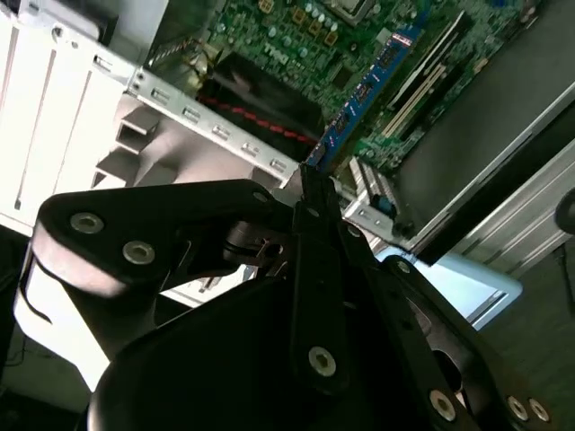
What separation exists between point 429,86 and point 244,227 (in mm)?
314

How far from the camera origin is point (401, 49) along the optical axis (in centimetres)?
15.8

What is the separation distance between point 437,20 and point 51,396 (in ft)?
8.36

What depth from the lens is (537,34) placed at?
30.7 centimetres

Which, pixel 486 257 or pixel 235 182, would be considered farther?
pixel 486 257

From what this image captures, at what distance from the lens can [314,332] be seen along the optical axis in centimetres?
7.1

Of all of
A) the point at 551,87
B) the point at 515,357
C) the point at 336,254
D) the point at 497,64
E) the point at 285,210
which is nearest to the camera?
the point at 336,254

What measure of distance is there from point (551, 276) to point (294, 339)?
200.1 cm

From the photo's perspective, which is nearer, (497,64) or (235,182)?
(235,182)

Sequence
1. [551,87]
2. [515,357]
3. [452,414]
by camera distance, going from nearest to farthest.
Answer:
1. [452,414]
2. [551,87]
3. [515,357]

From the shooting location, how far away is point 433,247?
0.28 m

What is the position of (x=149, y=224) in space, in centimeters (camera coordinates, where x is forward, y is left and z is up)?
(8.1, 3.1, -0.3)

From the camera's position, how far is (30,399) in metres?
2.03

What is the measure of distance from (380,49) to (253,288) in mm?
333

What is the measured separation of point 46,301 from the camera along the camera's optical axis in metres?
0.08

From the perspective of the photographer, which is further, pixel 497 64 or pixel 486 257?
pixel 486 257

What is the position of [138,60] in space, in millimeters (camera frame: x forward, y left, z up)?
(226, 94, 97)

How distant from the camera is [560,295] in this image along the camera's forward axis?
1687mm

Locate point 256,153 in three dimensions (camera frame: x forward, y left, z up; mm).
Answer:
(242, 20, 40)

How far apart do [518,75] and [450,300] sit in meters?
0.32

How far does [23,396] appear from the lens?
201.3cm

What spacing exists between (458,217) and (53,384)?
7.841 feet

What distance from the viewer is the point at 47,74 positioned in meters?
0.39
